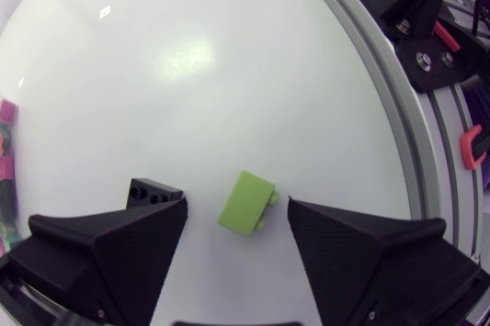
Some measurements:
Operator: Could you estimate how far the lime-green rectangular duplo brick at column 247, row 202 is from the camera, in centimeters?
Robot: I'd say 10.4 centimeters.
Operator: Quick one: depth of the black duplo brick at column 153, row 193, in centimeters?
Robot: Estimated at 12.1 centimeters.
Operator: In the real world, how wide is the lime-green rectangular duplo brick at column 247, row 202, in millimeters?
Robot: Probably around 19 millimeters.
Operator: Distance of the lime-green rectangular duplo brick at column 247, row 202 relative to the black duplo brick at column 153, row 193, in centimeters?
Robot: About 5.9 centimeters.
